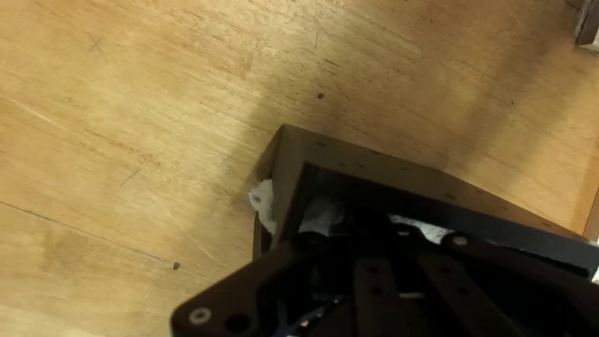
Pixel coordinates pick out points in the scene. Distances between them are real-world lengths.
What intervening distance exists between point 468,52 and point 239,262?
0.235 m

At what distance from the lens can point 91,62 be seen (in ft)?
0.743

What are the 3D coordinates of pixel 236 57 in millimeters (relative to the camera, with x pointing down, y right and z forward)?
(-78, -44, 236)

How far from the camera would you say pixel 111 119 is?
236mm

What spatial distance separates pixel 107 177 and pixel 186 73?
94 mm

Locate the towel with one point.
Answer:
(264,201)

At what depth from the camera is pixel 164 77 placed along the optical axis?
0.233 meters

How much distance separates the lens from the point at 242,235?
0.873ft

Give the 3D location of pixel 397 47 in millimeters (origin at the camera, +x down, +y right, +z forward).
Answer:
(-88, 69, 246)

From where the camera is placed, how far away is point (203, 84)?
237 mm

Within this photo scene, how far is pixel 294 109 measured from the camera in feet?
0.814

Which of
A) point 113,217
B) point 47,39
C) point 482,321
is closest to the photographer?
point 482,321

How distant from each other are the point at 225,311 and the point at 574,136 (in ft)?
1.032

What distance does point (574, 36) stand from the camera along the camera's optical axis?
0.258 meters

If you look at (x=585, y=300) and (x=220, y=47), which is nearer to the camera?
(x=585, y=300)

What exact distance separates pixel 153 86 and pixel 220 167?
0.071m

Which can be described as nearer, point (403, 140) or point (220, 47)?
point (220, 47)

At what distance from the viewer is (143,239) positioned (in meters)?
0.258
